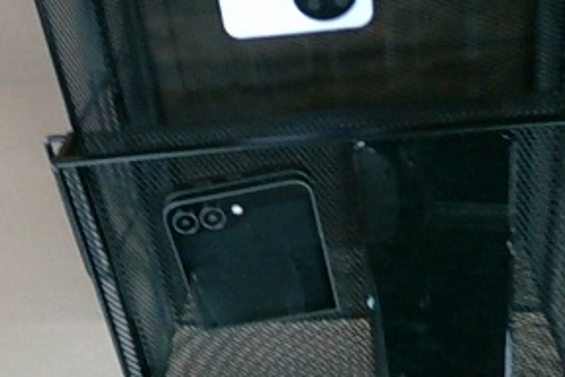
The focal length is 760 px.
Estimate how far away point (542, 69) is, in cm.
44.8
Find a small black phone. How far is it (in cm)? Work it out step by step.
Position in the image: (244, 236)
Edges: (181, 264), (322, 238)
Apparent size = sqrt((322 - 181)^2 + (264 - 238)^2) = 143 px
Real size ≈ 7.1 cm
Distance = focal length * real size / apparent size = 760 * 7.1 / 143 = 37.7 cm
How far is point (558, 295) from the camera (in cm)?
42.1
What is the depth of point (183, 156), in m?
0.343
